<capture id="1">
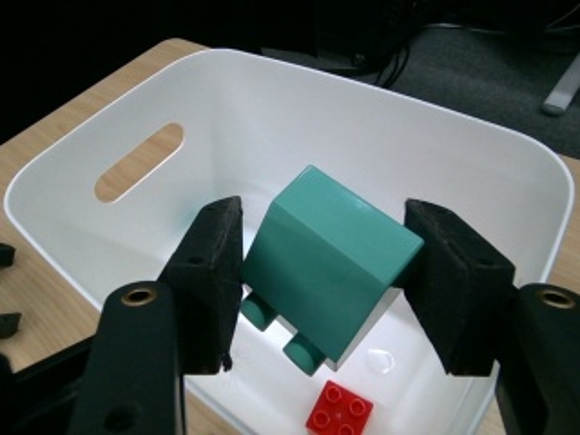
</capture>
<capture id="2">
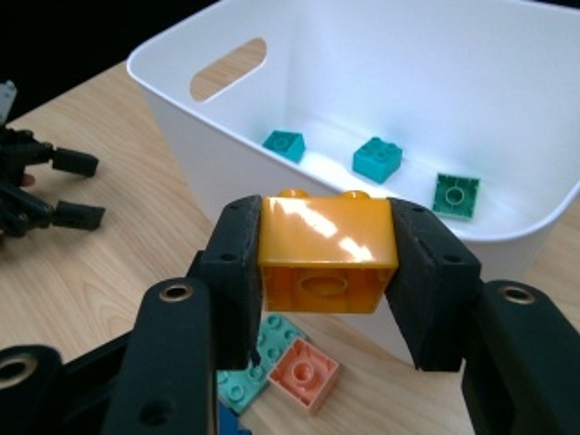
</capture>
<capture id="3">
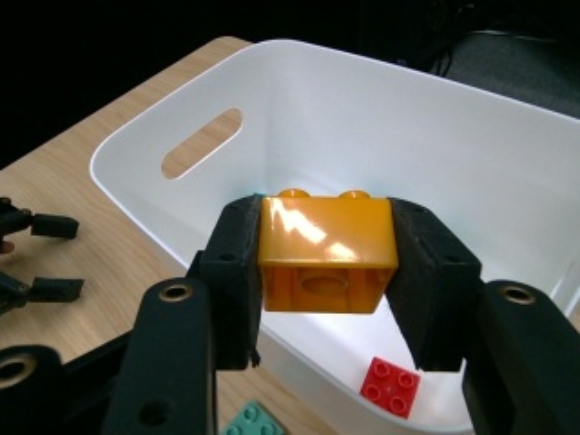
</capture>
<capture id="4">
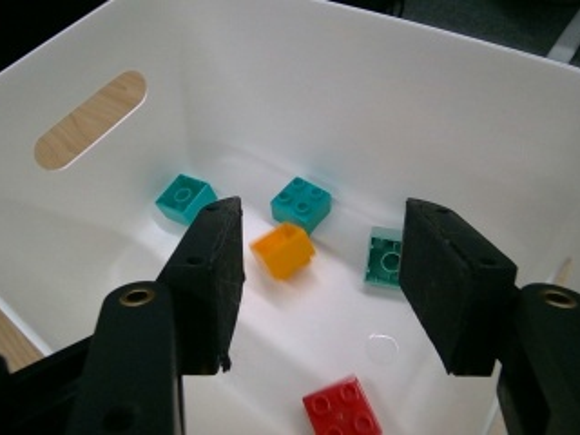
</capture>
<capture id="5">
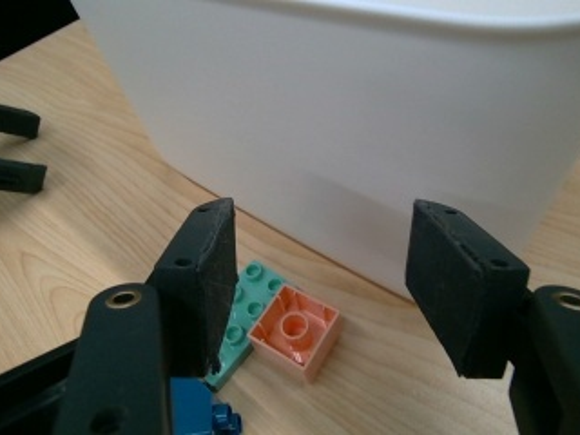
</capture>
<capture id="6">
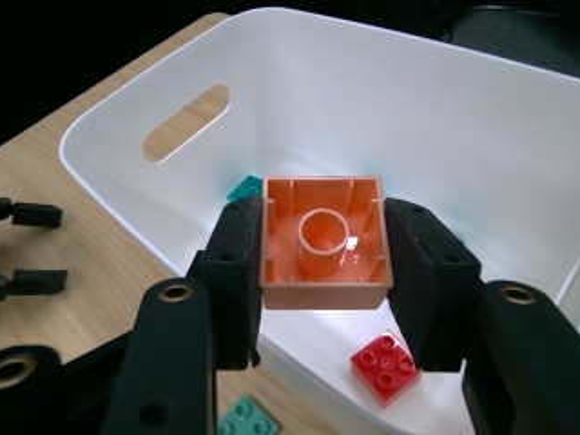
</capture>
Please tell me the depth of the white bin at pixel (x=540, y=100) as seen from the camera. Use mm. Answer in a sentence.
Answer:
The depth of the white bin at pixel (x=540, y=100) is 196 mm.
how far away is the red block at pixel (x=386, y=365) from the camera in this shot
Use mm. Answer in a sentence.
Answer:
The red block at pixel (x=386, y=365) has a depth from the camera of 239 mm.
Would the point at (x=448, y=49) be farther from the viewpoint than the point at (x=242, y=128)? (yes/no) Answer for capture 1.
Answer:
yes
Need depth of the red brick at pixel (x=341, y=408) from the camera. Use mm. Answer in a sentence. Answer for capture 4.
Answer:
Along the camera's viewing axis, the red brick at pixel (x=341, y=408) is 205 mm out.
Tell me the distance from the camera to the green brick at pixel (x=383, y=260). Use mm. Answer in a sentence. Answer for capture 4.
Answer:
Measured from the camera, the green brick at pixel (x=383, y=260) is 246 mm away.
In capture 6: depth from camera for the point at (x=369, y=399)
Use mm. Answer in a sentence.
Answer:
The point at (x=369, y=399) lies at roughly 246 mm from the camera.
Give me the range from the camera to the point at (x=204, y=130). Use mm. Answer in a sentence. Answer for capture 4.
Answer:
The point at (x=204, y=130) appears at a camera distance of 310 mm.
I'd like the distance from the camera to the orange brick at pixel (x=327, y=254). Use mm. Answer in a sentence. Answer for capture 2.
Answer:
The camera depth at the orange brick at pixel (x=327, y=254) is 93 mm.
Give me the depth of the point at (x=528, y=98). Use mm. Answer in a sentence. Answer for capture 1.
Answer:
The distance between the lens and the point at (x=528, y=98) is 1424 mm.
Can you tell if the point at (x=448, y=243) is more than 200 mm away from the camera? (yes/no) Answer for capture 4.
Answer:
no
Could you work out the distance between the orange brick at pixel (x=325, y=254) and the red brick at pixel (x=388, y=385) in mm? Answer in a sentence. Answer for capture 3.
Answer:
The Euclidean distance from the orange brick at pixel (x=325, y=254) to the red brick at pixel (x=388, y=385) measures 192 mm.
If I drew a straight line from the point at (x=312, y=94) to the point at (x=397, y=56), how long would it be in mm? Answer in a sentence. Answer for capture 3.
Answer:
The point at (x=312, y=94) and the point at (x=397, y=56) are 1413 mm apart.
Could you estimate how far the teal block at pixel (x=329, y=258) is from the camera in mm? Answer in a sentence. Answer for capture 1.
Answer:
Along the camera's viewing axis, the teal block at pixel (x=329, y=258) is 86 mm out.
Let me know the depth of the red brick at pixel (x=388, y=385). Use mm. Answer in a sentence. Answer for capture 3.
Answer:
The red brick at pixel (x=388, y=385) appears at a camera distance of 249 mm.
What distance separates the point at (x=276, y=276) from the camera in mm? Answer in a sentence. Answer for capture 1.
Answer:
The distance between the lens and the point at (x=276, y=276) is 95 mm.
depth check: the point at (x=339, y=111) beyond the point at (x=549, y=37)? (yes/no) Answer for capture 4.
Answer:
no
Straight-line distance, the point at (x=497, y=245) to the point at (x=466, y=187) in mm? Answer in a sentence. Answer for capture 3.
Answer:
A straight line from the point at (x=497, y=245) to the point at (x=466, y=187) would be 51 mm long.
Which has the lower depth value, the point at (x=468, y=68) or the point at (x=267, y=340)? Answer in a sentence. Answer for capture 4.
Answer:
Of the two, the point at (x=468, y=68) and the point at (x=267, y=340), the one nearest the camera is the point at (x=468, y=68).
